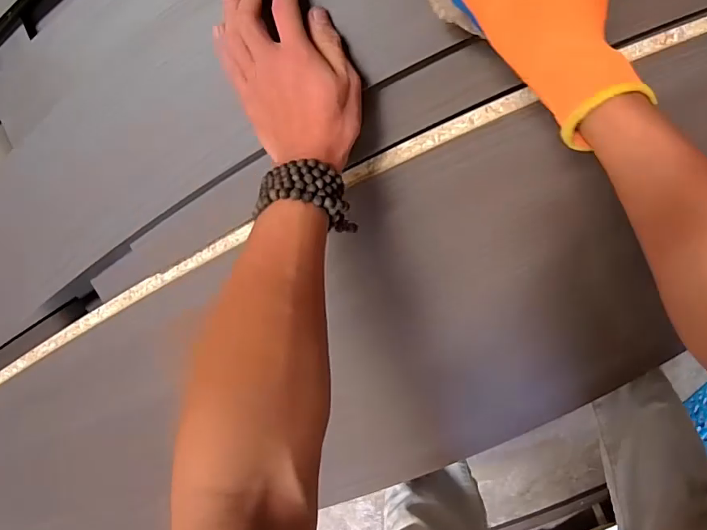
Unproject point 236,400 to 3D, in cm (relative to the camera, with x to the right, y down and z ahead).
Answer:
(-6.5, 7.2, 25.7)

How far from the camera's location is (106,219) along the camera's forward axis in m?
0.476

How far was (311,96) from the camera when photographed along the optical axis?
0.360 meters

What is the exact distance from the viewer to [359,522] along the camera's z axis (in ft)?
3.569

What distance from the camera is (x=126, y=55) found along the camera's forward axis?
1.353 feet

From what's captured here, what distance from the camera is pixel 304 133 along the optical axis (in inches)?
14.72

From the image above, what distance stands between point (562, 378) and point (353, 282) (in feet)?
0.973

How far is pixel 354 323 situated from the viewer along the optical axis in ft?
1.743

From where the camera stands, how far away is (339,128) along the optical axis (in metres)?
0.380

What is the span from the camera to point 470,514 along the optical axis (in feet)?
2.051

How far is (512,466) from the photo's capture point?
1.007 m

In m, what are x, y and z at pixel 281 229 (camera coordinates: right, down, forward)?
(-0.049, -0.023, 0.334)

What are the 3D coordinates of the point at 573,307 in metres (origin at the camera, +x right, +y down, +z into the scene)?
(0.248, 0.051, 0.528)
